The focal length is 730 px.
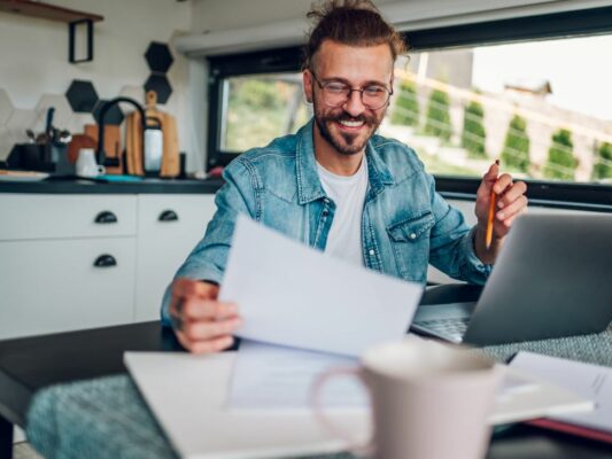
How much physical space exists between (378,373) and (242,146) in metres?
3.18

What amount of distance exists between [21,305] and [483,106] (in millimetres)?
1760

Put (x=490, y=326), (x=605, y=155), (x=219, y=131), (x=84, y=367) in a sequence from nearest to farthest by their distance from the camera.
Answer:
(x=84, y=367), (x=490, y=326), (x=605, y=155), (x=219, y=131)

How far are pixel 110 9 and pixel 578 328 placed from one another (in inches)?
110

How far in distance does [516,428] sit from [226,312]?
1.05ft

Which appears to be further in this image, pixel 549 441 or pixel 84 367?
pixel 84 367

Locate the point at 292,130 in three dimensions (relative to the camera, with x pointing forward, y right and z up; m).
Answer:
(3.37, -0.06, 0.46)

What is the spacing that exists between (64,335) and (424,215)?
0.90 metres

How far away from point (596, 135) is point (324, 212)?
116cm

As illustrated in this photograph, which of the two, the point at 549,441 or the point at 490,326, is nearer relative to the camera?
the point at 549,441

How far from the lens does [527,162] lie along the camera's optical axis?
8.08 feet

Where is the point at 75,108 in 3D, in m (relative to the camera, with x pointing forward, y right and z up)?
(3.22, -1.01, 0.53)

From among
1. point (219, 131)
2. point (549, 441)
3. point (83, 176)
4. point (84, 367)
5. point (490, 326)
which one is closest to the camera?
point (549, 441)

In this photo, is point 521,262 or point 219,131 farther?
point 219,131

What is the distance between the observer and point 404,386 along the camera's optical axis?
1.52 feet

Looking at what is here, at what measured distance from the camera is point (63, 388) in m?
0.73

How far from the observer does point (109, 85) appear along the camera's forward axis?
3.32 metres

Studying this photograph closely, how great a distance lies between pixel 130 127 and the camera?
3336 mm

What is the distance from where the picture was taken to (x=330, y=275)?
2.33 ft

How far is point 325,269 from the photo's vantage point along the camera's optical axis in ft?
2.33

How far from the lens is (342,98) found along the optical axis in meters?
1.51

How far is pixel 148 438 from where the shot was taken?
0.60m

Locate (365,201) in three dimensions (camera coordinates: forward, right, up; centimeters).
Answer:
(159, 13, 6)
